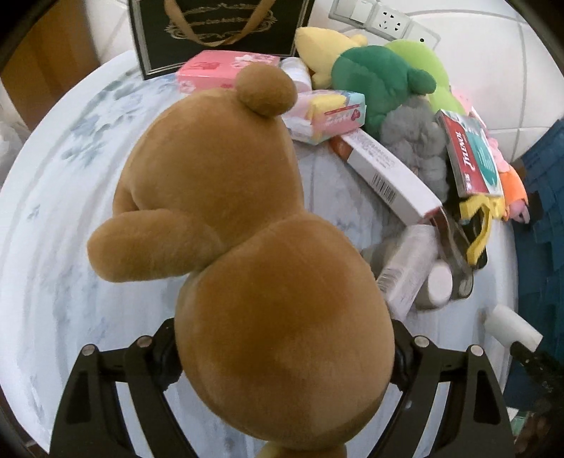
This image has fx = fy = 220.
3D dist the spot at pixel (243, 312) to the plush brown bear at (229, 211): 3.4 centimetres
